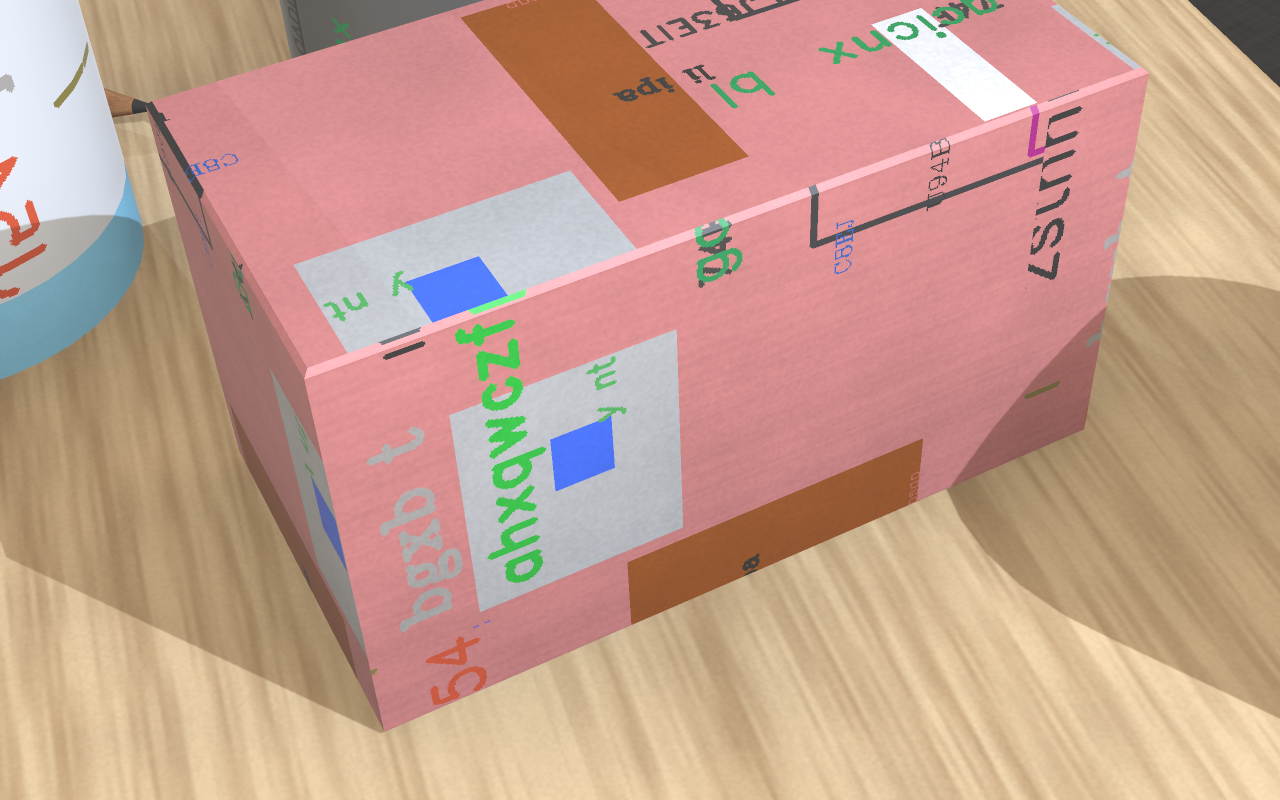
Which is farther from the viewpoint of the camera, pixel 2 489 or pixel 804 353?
pixel 2 489

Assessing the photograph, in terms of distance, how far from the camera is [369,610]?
0.239 metres

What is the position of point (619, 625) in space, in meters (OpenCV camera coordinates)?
(-0.003, 0.033, 0.267)

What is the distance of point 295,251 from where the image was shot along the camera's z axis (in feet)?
0.738

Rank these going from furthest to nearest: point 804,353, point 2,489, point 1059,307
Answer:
1. point 2,489
2. point 1059,307
3. point 804,353

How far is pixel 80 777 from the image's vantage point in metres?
0.254

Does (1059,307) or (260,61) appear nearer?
(1059,307)

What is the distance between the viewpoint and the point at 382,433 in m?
0.220

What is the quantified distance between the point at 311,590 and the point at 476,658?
3.4 cm

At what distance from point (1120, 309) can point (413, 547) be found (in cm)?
14.3

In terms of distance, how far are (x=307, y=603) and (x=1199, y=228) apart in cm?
17.3

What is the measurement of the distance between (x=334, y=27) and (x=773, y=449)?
0.113 meters

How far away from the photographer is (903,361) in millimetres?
260

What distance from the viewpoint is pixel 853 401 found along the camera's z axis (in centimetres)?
26.1

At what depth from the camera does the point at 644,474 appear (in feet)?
0.815

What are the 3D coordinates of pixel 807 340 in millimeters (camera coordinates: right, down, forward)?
(23, -8, 247)

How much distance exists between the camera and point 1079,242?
0.263m
